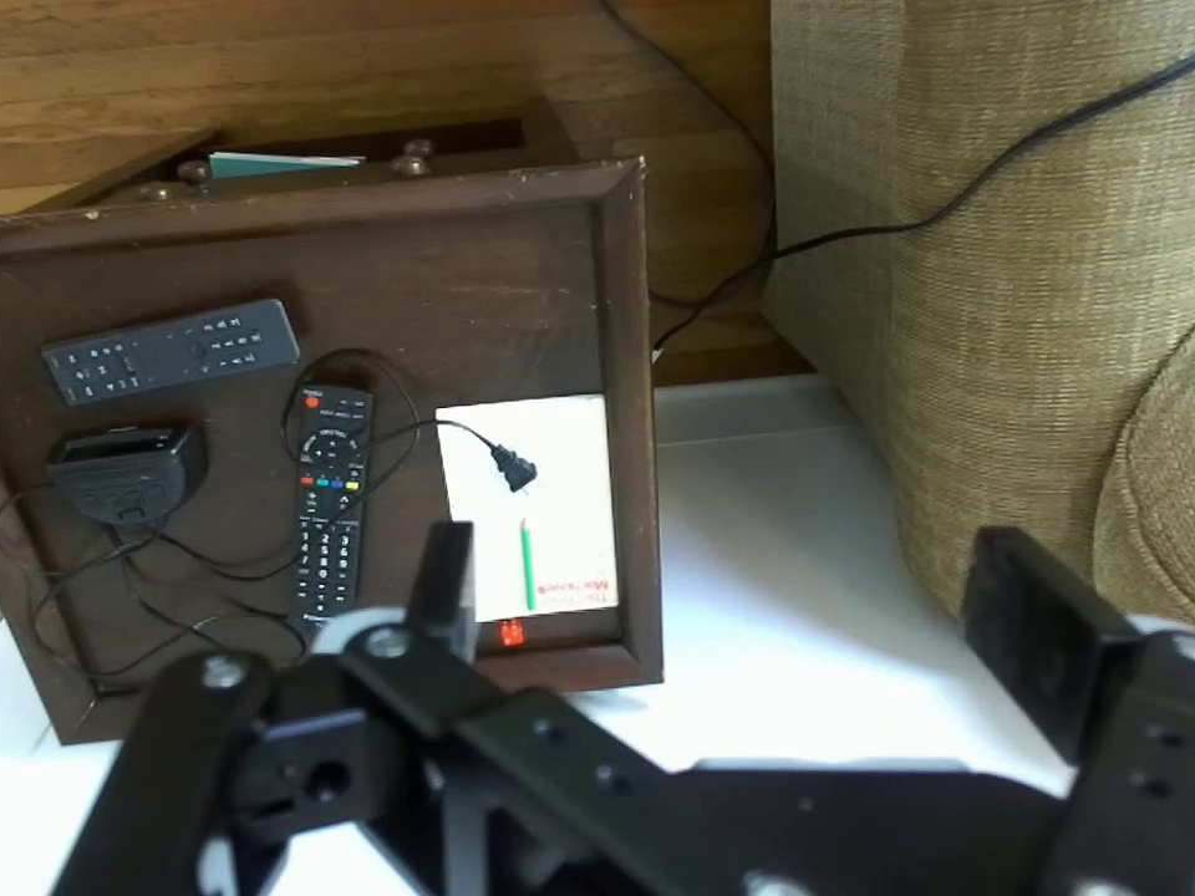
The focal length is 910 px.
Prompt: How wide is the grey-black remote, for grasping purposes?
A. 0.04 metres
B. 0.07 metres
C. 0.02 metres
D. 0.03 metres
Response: A

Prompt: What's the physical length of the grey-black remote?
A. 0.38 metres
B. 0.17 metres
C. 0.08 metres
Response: B

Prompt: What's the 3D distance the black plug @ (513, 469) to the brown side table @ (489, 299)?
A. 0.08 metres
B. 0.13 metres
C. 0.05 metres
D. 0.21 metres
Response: B

